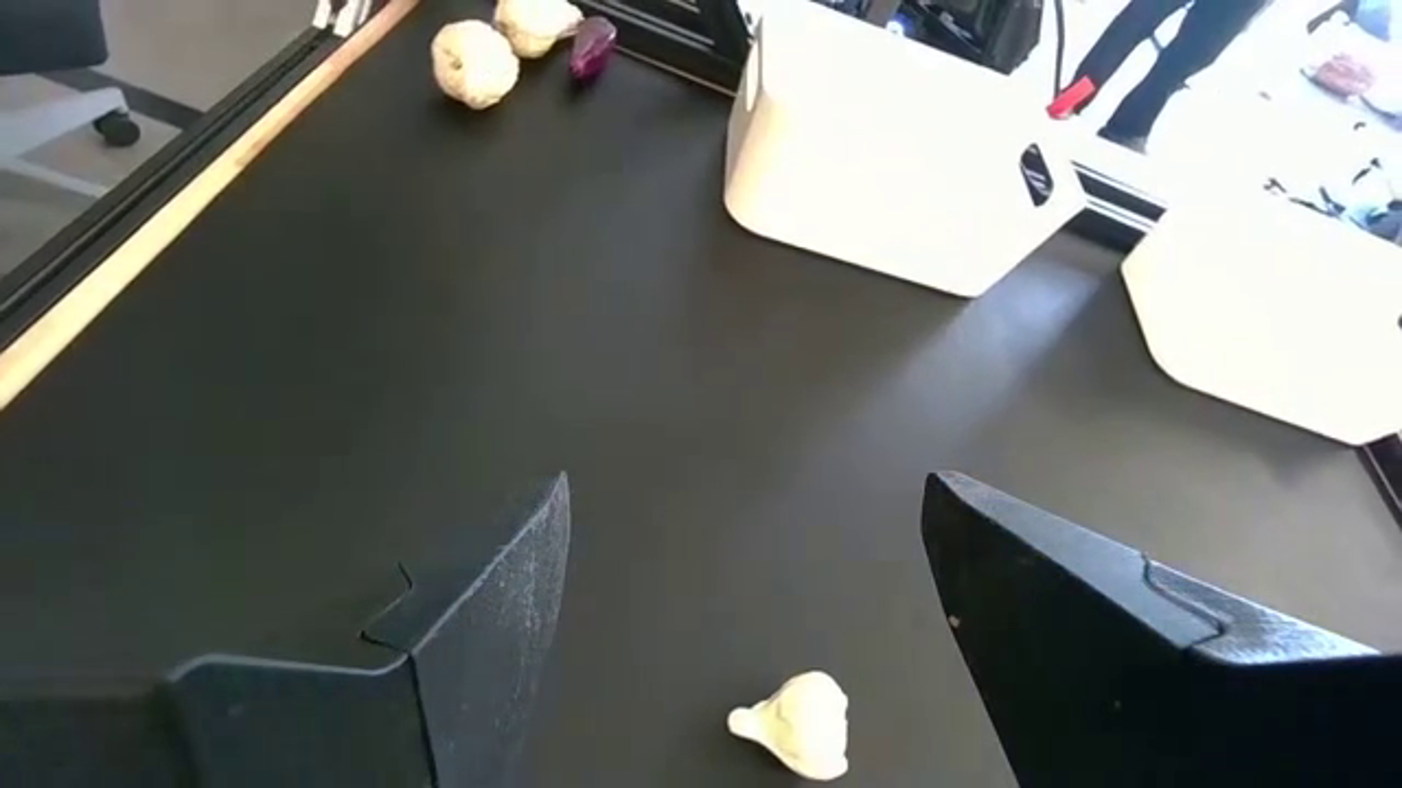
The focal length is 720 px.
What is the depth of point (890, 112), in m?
0.492
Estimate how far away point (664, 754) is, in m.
0.238
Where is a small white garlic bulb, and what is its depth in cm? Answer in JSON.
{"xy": [794, 725], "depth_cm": 24.0}
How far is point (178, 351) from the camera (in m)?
0.266
